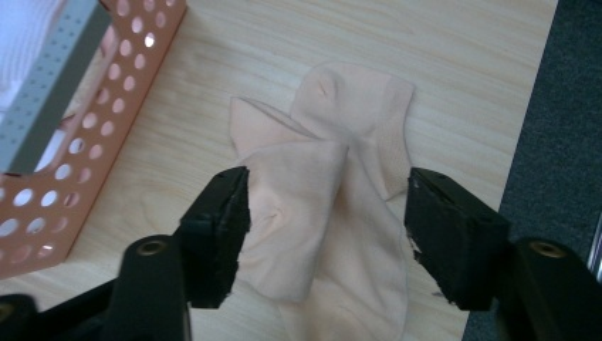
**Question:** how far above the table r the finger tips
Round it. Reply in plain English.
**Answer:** The tips are 8 centimeters up.

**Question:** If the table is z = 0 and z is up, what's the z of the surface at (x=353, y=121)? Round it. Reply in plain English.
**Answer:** It's 0 centimeters up.

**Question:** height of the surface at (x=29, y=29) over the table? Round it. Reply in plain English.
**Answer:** Its height is 2 centimeters.

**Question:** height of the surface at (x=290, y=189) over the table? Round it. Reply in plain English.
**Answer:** It's 2 centimeters up.

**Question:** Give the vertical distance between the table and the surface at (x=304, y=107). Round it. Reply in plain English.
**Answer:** It's 0 centimeters up.

